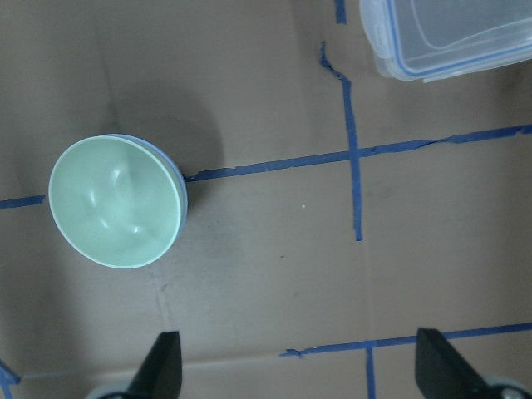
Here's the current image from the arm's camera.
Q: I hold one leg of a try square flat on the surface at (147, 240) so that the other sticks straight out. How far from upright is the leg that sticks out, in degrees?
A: approximately 62°
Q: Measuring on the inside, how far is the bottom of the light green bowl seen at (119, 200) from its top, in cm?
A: approximately 6.2 cm
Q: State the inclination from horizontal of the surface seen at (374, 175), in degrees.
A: approximately 0°
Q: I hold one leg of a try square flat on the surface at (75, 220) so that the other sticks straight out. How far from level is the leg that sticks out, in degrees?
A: approximately 24°
